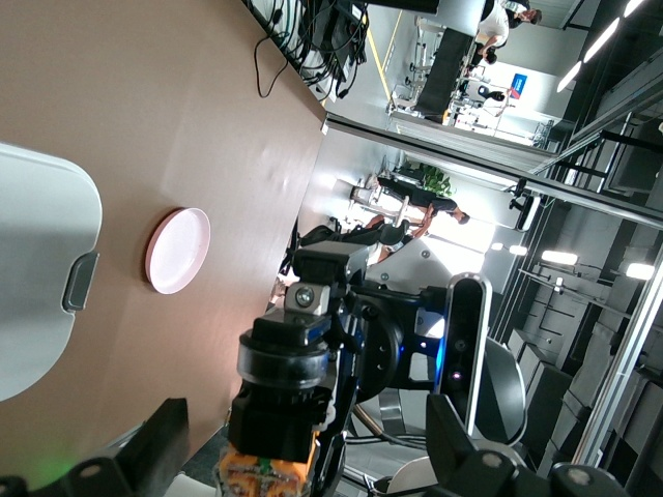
Q: Assess if the point at (614, 212) is at a larger distance from the camera than the point at (353, 390). Return a boolean.
A: True
Q: Looking from the camera, how much further away is the point at (214, 256) than the point at (55, 419)? A rough figure will do.
A: 13 inches.
Q: Would you say the point at (235, 94) or the point at (277, 432) is farther from the camera?
A: The point at (235, 94).
Q: Please tell me the depth of the point at (227, 113) as seen from the camera. A rough figure will do.
A: 34 inches.
